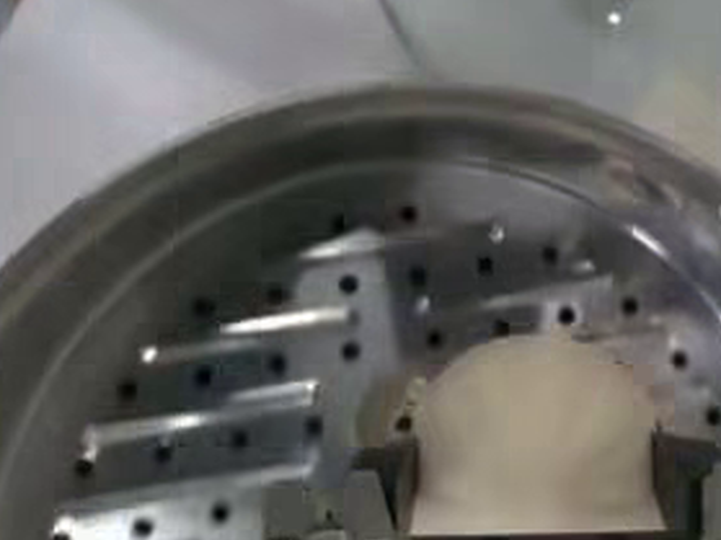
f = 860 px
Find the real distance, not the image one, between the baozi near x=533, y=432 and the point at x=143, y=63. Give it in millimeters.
333 millimeters
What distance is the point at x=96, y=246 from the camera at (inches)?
9.7 inches
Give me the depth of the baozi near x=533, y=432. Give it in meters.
0.215 meters
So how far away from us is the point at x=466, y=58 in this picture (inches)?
18.3 inches
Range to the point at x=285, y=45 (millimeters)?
470 millimeters
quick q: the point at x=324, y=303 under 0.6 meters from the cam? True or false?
true
